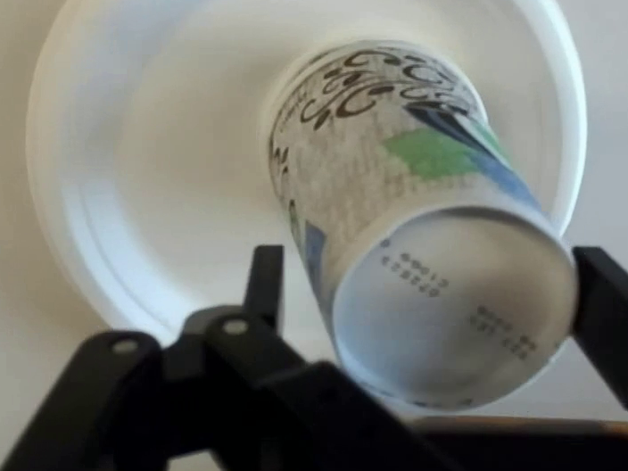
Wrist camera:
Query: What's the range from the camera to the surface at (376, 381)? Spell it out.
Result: sixteen centimetres
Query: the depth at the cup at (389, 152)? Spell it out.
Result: seventeen centimetres
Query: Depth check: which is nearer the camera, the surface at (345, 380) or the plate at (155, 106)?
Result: the surface at (345, 380)
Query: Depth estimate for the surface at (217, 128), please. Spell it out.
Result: twenty-seven centimetres
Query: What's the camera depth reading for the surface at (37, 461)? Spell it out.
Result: nine centimetres
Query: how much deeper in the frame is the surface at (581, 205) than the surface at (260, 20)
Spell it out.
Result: five centimetres
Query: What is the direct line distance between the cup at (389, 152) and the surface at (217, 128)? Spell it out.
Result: twelve centimetres
